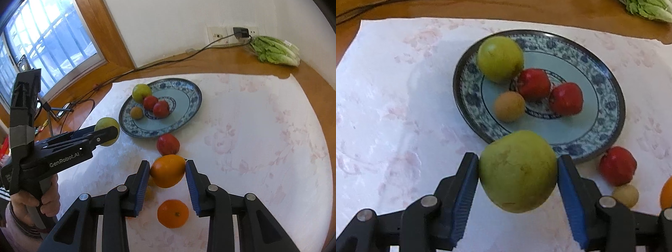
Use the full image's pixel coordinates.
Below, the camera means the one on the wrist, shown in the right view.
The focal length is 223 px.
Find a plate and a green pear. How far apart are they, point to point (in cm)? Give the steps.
Plate: pixel (608, 86), depth: about 23.7 cm
Green pear: pixel (518, 171), depth: about 10.2 cm
Offset in the image plane: about 11.5 cm
Depth offset = 23.7 - 10.2 = 13.5 cm
Distance = sqrt(offset in the image plane^2 + depth offset^2) = sqrt(11.5^2 + 13.5^2) = 17.7 cm
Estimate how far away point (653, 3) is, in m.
0.43
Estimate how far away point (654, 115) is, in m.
0.24
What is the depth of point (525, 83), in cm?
20.0
